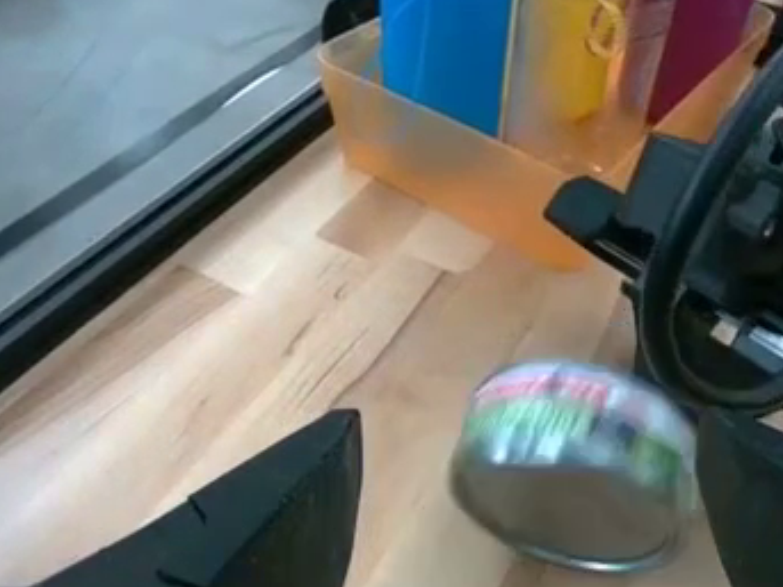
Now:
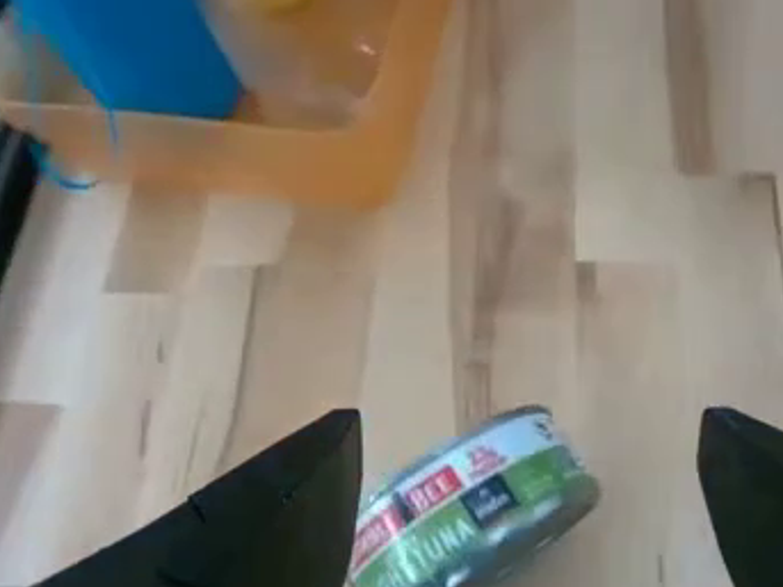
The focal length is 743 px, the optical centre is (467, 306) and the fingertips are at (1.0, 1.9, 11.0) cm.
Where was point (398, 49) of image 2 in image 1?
[643, 153]
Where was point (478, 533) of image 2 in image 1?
[584, 442]
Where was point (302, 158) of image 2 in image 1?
[532, 195]
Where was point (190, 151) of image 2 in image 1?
[438, 166]
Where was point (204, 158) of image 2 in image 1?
[444, 176]
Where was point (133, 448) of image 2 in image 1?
[281, 348]
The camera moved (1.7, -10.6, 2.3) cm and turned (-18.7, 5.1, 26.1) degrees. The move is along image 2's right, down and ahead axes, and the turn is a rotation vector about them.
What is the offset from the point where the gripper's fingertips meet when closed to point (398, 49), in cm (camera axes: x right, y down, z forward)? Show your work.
Same point in image 1: (643, 153)
Lens distortion: small
Without the rotation = (643, 153) rotated by (18.7, -5.1, -26.1) degrees = (441, -175)
Disparity in y = -175 − 49 = -224 px
Pixels from centre = -175 − 306 = -481 px
Depth = (focal length × move down − pixels from centre × move ahead) / disparity = (743 × (-10.6) − (-481) × 2.3) / (-224) = (-7875.8 − (-1106.3)) / (-224) = -6769.5 / (-224) = 30.2 cm
Right of the camera = (x − centre x) × depth / focal length = (398 − 467) × 30.2 / 743 = -2.8 cm
Down from the camera = (y − centre y) × depth / focal length = (49 − 306) × 30.2 / 743 = -10.4 cm
From the fingertips = (right, down, depth) − fingertips = (-2.8, -10.4, 30.2) − (1.0, 1.9, 11.0) = (-3.8, -12.3, 19.2) cm
Would closing now pinch that exact spot? no
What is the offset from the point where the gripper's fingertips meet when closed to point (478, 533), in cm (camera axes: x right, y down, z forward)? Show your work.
Same point in image 1: (584, 442)
Lens distortion: small
Without the rotation = (584, 442) rotated by (18.7, -5.1, -26.1) degrees = (512, 155)
Disparity in y = 155 − 533 = -378 px
Pixels from centre = 155 − 306 = -151 px
Depth = (focal length × move down − pixels from centre × move ahead) / disparity = (743 × (-10.6) − (-151) × 2.3) / (-378) = (-7875.8 − (-347.3)) / (-378) = -7528.5 / (-378) = 19.9 cm
Right of the camera = (x − centre x) × depth / focal length = (478 − 467) × 19.9 / 743 = 0.3 cm
Down from the camera = (y − centre y) × depth / focal length = (533 − 306) × 19.9 / 743 = 6.1 cm
From the fingertips = (right, down, depth) − fingertips = (0.3, 6.1, 19.9) − (1.0, 1.9, 11.0) = (-0.7, 4.2, 8.9) cm
Would closing now pinch that exact spot? no
